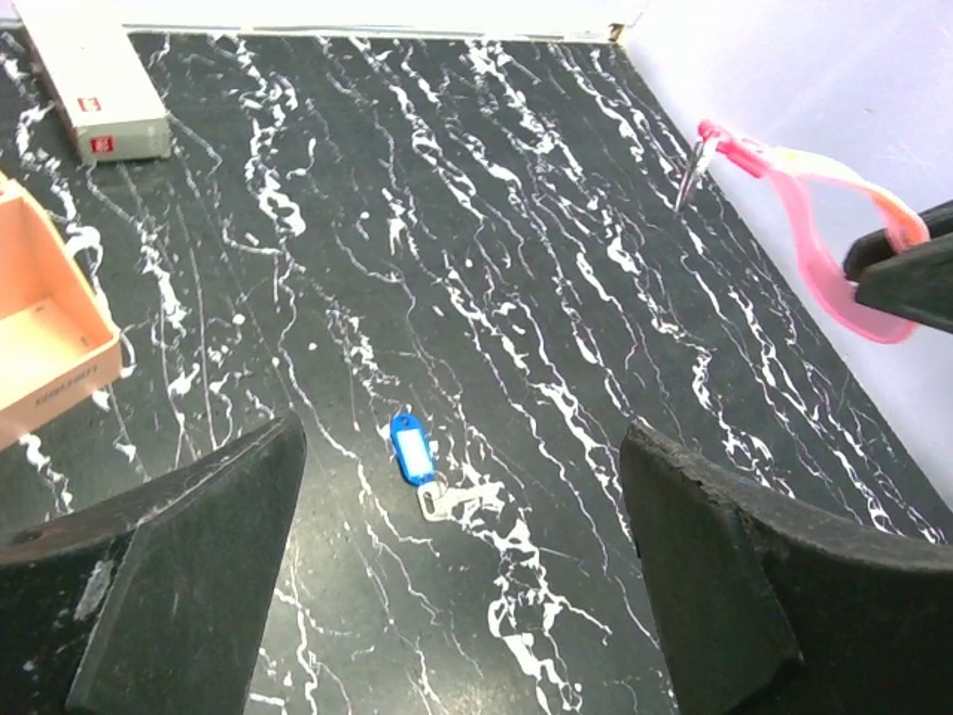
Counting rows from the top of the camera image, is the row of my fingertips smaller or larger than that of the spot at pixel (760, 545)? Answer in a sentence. The row number is smaller for the fingertips.
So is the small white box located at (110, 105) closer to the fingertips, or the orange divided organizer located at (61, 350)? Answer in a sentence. The hand is nearer to either the small white box or the orange divided organizer, and that one is the orange divided organizer.
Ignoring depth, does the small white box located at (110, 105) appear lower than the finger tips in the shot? No.
